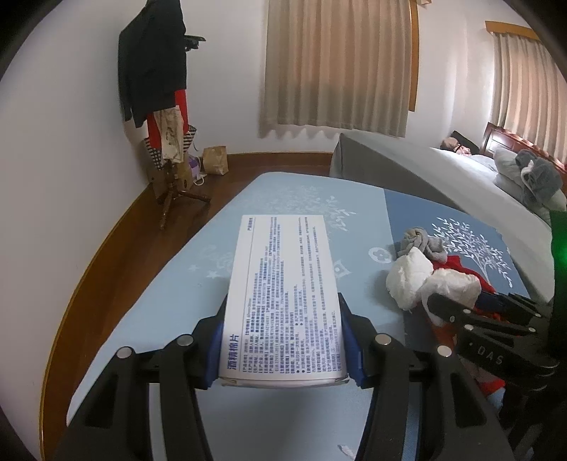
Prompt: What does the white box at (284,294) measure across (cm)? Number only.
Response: 5.4

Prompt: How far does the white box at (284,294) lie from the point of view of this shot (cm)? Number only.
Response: 10.3

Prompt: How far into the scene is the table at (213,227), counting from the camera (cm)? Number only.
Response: 29.9

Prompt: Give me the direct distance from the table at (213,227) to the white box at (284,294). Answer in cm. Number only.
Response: 22.5

